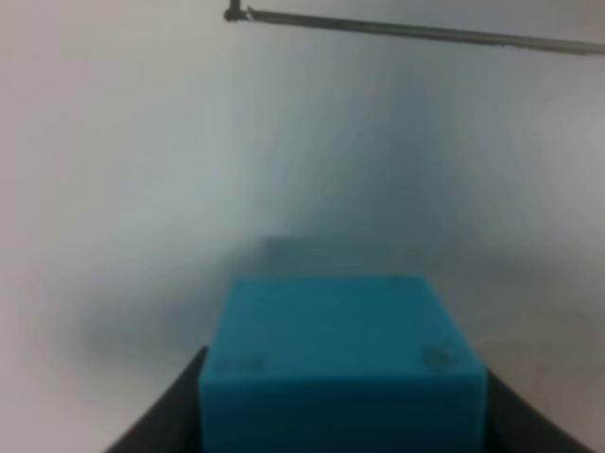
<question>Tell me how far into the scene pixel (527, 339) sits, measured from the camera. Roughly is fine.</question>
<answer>About 6 inches.</answer>
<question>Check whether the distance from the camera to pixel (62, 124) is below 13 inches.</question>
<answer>Yes.</answer>
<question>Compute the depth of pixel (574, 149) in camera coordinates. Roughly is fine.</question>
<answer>About 6 inches.</answer>
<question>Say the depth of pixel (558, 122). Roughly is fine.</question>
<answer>About 5 inches.</answer>
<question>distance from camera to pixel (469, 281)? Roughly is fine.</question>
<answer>About 6 inches.</answer>
